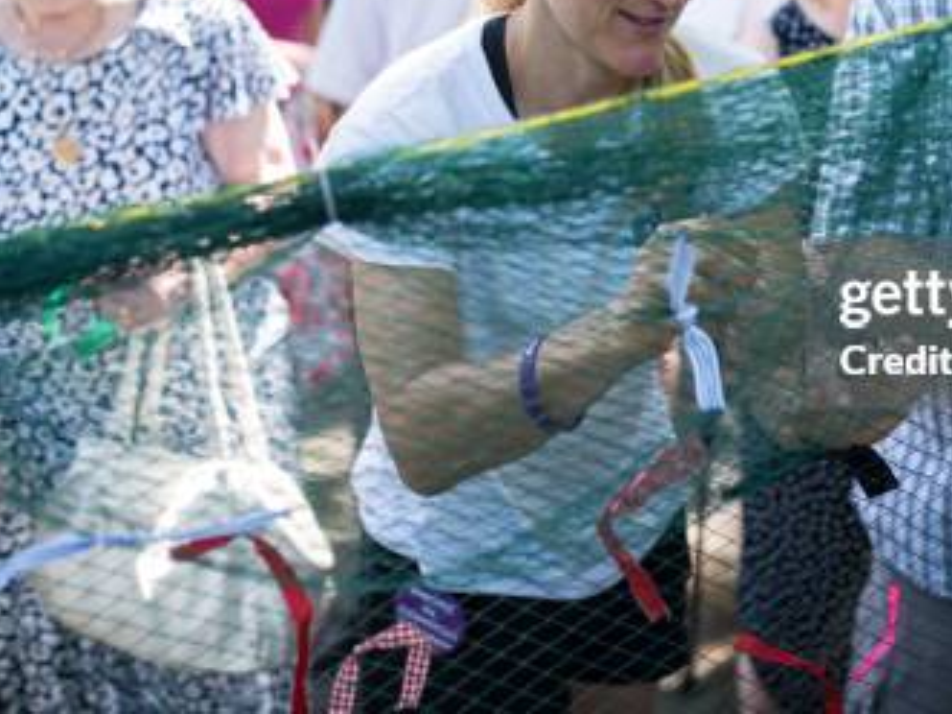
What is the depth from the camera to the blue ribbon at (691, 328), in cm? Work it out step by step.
Edge pixels: (675, 237), (715, 416)
Actual size across the line of sight ≈ 19.0 cm
Size in pixels = √((715 − 675)² + (416 − 237)²) = 183 px
Focal length ≈ 1940 px
Depth = focal length × actual size ÷ size in pixels = 1940 × 19.0 ÷ 183 = 201.4 cm
